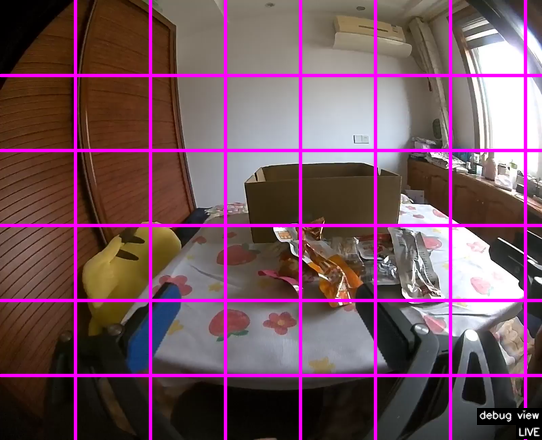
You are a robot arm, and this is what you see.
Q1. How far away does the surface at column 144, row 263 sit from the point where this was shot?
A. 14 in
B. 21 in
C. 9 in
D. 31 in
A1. B

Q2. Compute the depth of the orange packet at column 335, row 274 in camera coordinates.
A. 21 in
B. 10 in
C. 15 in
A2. B

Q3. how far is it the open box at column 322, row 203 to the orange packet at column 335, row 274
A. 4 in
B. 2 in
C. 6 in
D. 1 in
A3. C

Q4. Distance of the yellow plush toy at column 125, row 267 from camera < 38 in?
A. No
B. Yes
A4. B

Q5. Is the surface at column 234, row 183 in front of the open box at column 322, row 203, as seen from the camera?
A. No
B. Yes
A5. A

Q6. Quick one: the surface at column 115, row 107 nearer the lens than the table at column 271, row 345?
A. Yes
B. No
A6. B

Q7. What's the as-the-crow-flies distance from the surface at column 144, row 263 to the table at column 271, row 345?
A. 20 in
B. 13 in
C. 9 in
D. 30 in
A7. A

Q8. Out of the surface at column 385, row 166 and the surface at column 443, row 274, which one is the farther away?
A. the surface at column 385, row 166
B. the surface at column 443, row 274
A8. A

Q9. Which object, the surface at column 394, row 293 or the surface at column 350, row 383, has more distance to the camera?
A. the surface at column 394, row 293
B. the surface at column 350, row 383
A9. A

